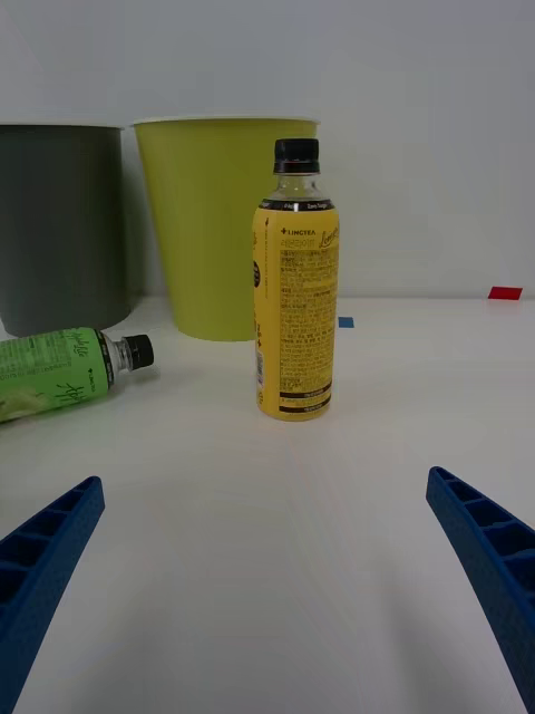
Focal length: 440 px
**Could you tell me the width of the yellow bottle?**
About 2.4 inches.

**Along whichever side is longest, how long is the yellow bottle?**
About 8.1 inches.

